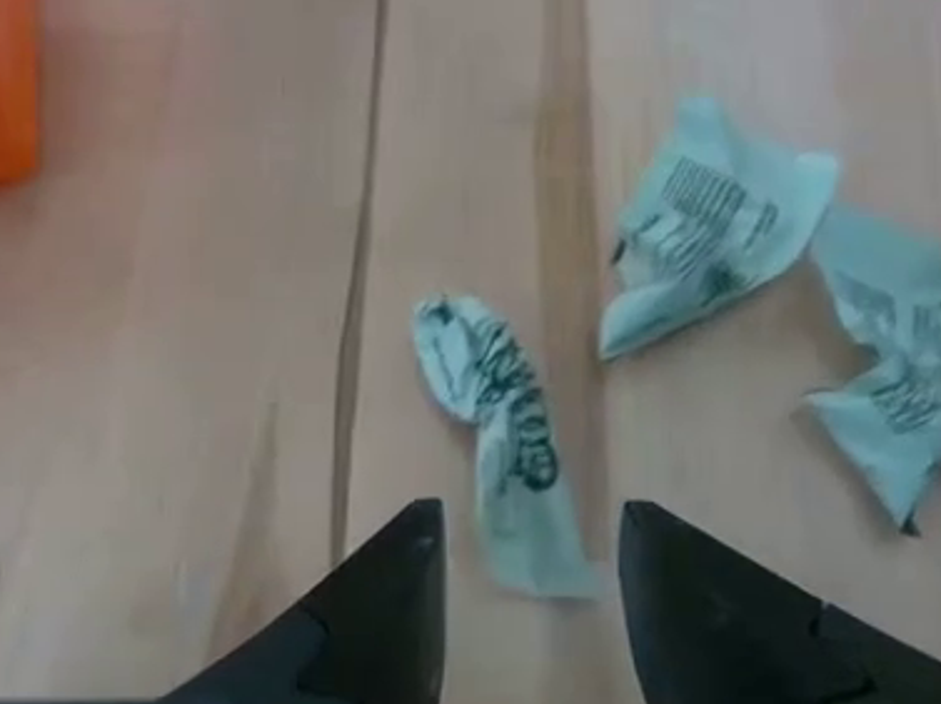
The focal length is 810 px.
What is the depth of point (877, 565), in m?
0.131
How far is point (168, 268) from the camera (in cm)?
14.9
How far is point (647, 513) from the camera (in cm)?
10.2
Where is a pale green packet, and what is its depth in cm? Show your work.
Pixel: (722, 213)
Edge pixels: (628, 208), (766, 283)
Size in the image = √((766 − 628)² + (283 − 208)²) = 157 px
Physical size ≈ 2.8 cm
Depth = focal length × physical size ÷ size in the image = 810 × 2.8 ÷ 157 = 14.4 cm
